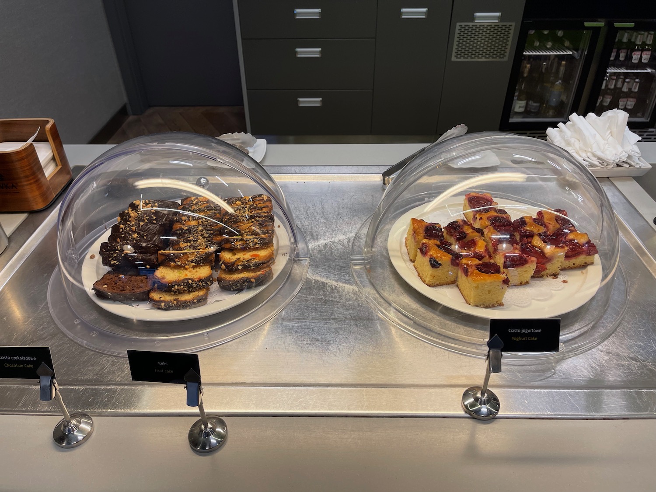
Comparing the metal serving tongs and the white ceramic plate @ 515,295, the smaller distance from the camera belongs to the white ceramic plate.
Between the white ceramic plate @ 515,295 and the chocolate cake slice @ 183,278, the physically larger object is the white ceramic plate.
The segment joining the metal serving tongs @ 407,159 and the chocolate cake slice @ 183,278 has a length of forty-five centimetres.
